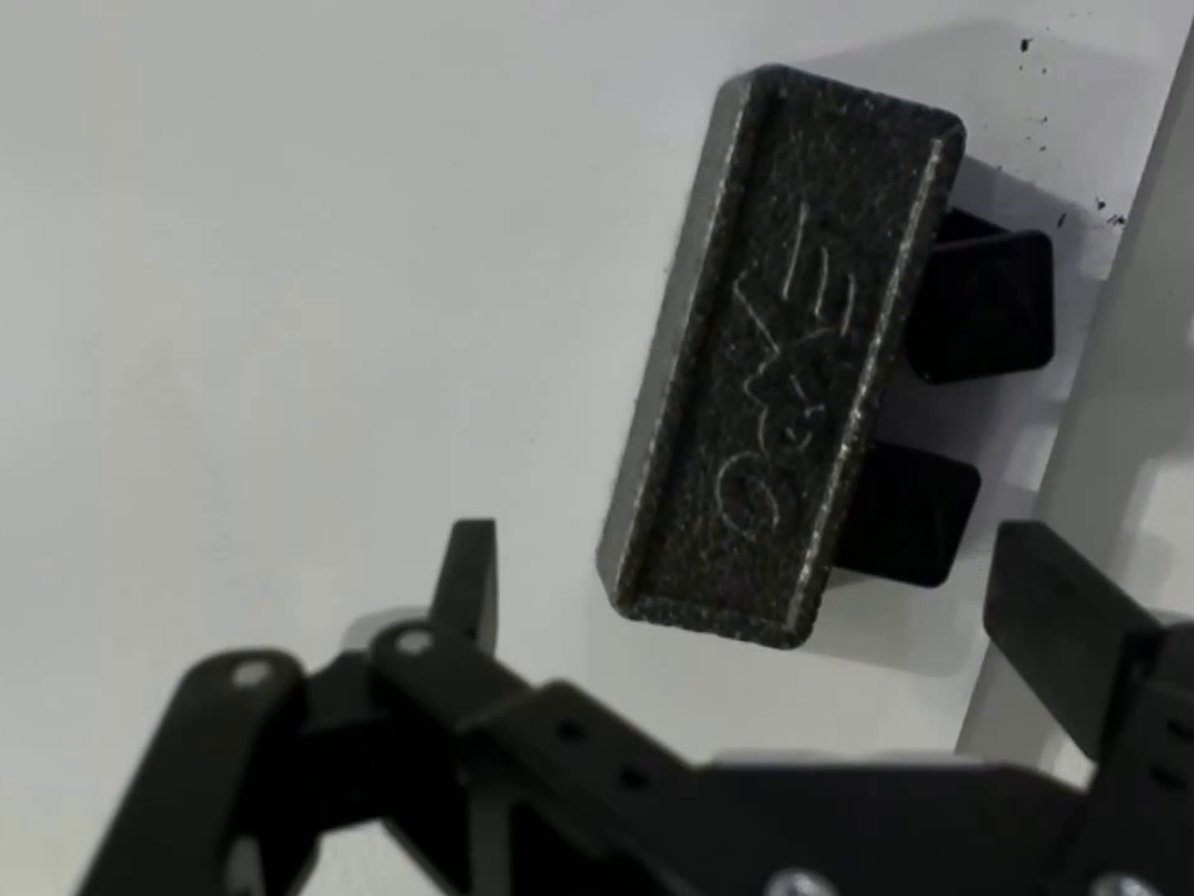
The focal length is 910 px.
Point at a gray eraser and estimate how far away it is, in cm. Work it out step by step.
Position in the image: (785, 362)
Edges: (699, 631), (850, 85)
Size in the image = √((850 - 699)² + (631 - 85)²) = 566 px
Physical size ≈ 12.5 cm
Depth = focal length · physical size / size in the image = 910 · 12.5 / 566 = 20.1 cm
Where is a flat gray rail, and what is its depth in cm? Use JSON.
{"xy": [1158, 275], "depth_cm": 26.3}
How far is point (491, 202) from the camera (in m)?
0.219
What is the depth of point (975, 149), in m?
0.224
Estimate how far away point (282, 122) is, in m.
0.211
